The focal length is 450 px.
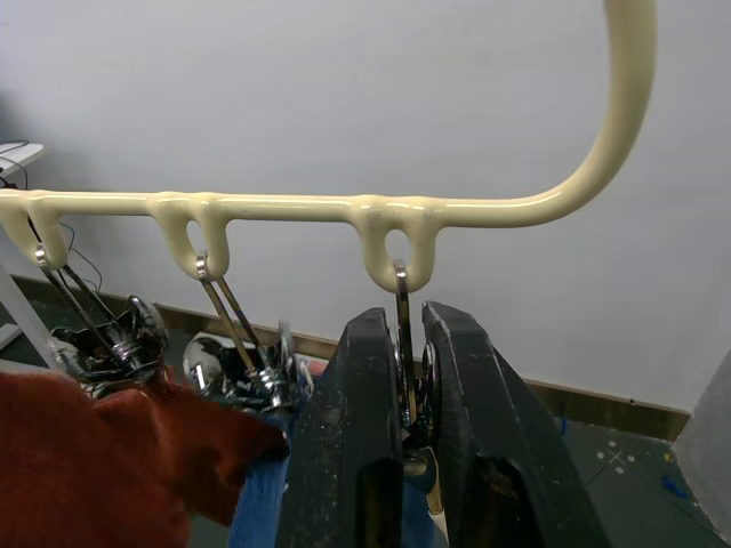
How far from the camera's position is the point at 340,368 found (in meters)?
0.07

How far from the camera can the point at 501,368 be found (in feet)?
0.24

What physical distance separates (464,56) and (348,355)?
0.72 meters

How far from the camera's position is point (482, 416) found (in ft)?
0.21

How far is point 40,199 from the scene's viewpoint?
0.13m

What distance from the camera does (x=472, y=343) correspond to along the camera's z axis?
0.08 metres

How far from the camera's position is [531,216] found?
0.10 meters

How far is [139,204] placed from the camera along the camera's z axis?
0.12m

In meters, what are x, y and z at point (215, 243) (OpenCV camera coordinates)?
(-0.042, -0.007, 0.125)

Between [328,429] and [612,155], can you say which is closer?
[328,429]

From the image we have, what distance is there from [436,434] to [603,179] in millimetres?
63

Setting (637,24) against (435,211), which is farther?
(435,211)

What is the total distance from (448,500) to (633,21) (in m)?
0.08

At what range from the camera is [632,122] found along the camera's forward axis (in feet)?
0.28

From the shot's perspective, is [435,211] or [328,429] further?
[435,211]

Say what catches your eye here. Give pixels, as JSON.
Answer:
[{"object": "end clip", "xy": [406, 378]}]

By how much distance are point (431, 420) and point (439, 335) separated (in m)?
0.02

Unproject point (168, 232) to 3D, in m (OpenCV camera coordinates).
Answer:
(-0.056, -0.010, 0.127)
